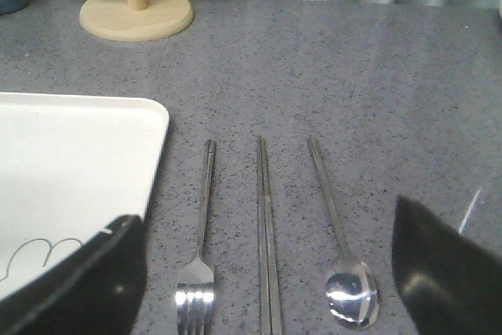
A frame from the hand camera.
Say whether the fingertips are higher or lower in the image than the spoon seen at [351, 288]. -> Higher
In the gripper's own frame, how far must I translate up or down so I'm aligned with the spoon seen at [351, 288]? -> 14.2 cm down
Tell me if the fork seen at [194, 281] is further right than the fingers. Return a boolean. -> False
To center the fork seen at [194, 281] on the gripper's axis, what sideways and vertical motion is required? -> 5.1 cm left / 13.4 cm down
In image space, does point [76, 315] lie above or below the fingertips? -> Below
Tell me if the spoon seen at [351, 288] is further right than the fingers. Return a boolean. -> True
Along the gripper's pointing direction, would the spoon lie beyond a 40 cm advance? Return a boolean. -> False
